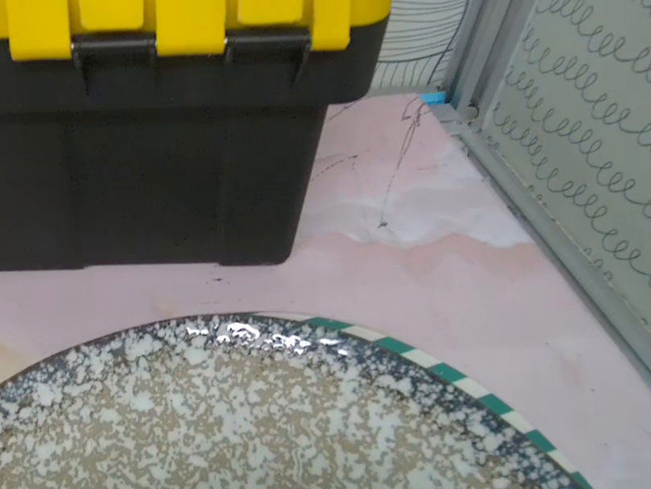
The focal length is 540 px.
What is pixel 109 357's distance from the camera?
221 mm

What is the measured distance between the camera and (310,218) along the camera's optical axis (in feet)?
1.170

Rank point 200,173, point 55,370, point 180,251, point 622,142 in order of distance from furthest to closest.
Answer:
point 622,142
point 180,251
point 200,173
point 55,370

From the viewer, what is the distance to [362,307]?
31.2cm

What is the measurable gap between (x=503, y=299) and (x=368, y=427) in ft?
0.425

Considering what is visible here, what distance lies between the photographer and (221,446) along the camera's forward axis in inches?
8.47

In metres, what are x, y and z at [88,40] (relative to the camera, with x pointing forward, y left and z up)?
(0.185, 0.082, 0.068)

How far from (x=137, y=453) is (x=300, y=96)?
0.487 ft

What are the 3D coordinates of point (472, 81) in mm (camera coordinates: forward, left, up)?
(502, -104, 115)

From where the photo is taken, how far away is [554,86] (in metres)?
0.435

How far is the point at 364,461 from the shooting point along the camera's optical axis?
0.741 ft

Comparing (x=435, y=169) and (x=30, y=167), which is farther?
(x=435, y=169)

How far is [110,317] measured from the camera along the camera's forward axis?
10.62 inches

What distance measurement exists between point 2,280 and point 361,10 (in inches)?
8.50

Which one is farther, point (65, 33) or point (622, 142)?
point (622, 142)

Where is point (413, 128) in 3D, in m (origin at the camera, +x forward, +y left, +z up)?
(0.447, -0.056, 0.075)

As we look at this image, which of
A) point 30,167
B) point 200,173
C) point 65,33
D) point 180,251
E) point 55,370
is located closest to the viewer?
point 65,33

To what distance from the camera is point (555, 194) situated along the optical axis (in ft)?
1.419

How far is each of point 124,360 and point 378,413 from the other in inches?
4.34

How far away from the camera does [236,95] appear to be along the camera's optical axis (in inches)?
8.71

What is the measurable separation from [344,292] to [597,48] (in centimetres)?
21.4

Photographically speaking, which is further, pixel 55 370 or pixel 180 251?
pixel 180 251

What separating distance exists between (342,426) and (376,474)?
0.072 feet
